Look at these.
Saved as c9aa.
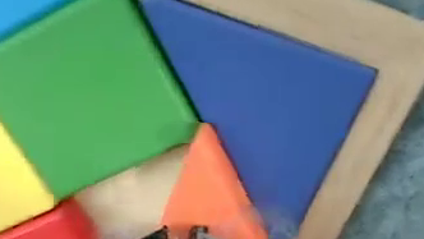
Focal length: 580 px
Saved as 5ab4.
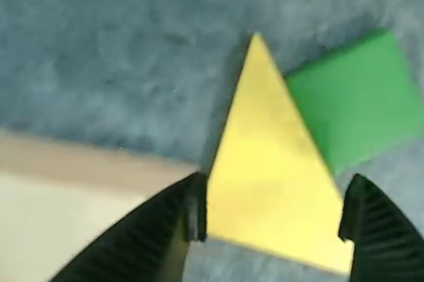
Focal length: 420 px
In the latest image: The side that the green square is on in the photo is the right.
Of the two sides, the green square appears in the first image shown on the left.
